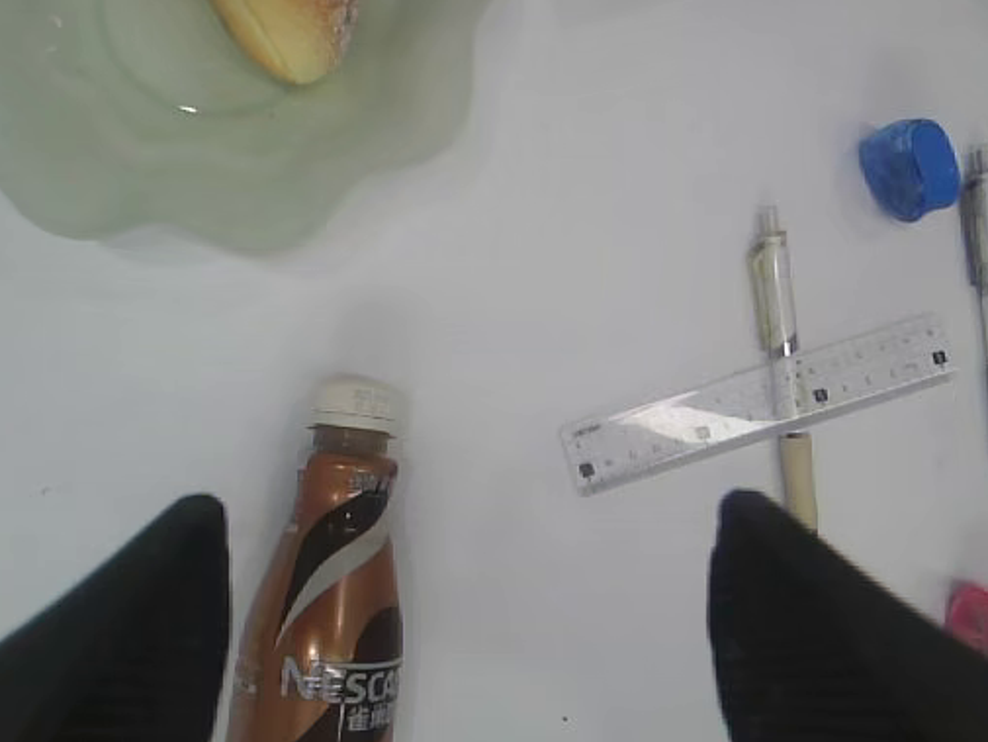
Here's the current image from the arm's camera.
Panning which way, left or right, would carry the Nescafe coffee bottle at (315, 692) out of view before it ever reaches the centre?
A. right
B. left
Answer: A
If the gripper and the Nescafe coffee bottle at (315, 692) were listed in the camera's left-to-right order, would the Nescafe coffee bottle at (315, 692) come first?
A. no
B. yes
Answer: B
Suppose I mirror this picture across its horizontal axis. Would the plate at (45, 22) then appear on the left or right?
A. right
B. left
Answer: B
